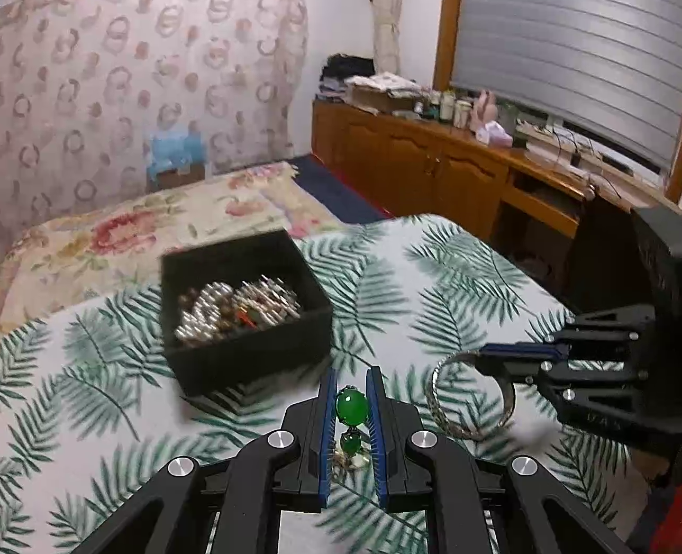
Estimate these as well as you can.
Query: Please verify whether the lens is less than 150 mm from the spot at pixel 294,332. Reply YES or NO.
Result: NO
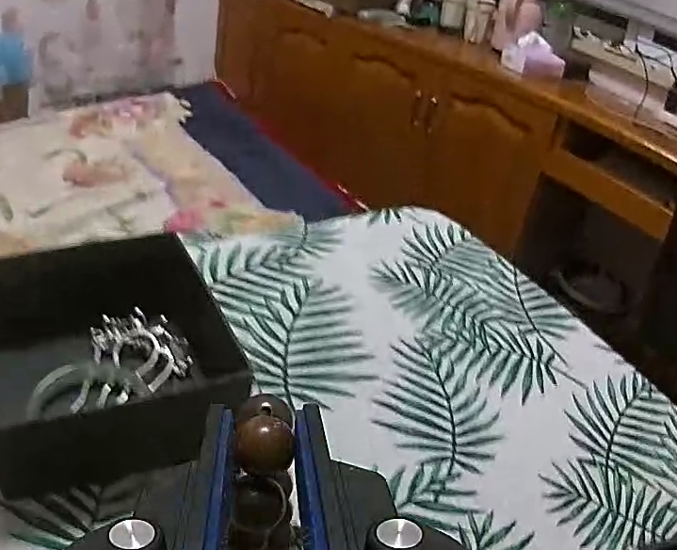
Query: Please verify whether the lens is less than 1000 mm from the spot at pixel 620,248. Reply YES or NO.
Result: NO
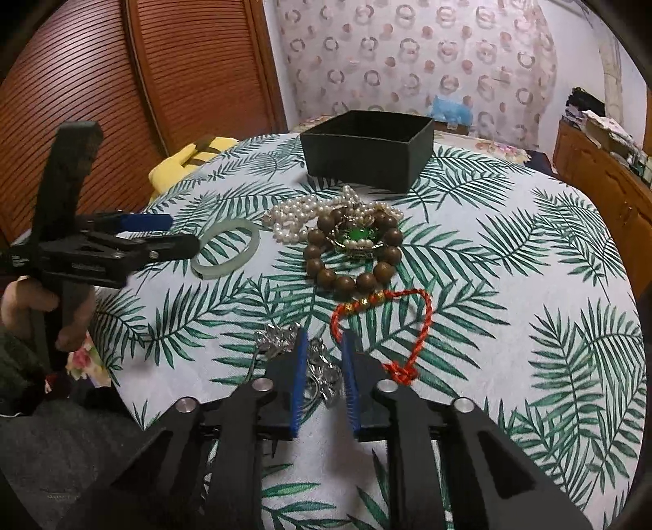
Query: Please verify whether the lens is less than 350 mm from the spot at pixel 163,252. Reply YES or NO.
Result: YES
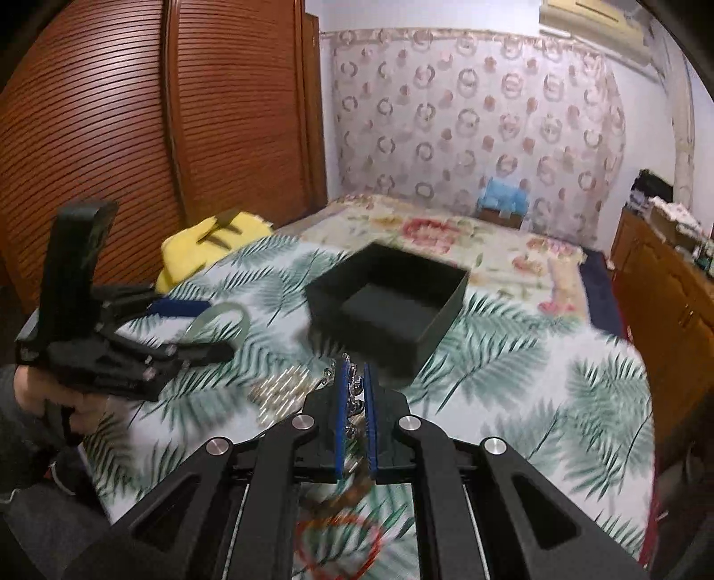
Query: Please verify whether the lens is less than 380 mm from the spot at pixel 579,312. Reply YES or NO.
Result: NO
